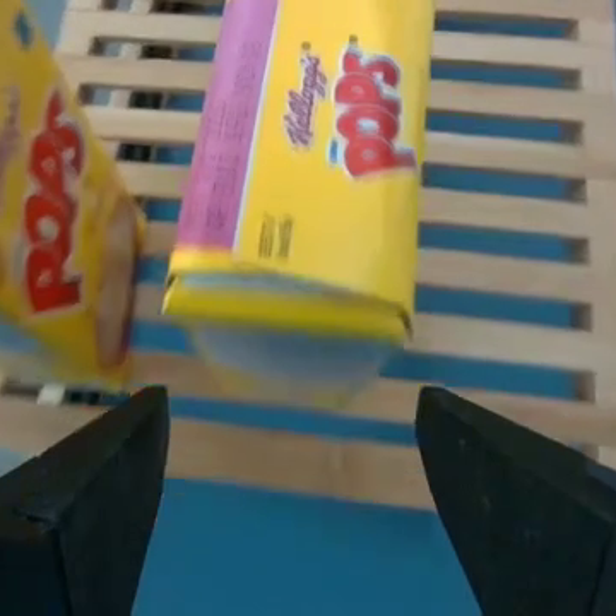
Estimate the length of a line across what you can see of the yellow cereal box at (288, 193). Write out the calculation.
Physical span ≈ 4.0 cm
Edge pixels: (188, 187), (417, 202)
Span in pixels = √((417 − 188)² + (202 − 187)²) = 229 px
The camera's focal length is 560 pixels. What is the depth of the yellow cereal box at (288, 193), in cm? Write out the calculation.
Depth = focal length × physical span / span in pixels = 560 × 4.0 / 229 = 9.8 cm
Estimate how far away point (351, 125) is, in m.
0.10
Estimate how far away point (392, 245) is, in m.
0.09
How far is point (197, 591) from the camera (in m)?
0.34
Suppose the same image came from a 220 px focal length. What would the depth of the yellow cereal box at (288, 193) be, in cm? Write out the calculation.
Depth = focal length × physical span / span in pixels = 220 × 4.0 / 229 = 3.8 cm
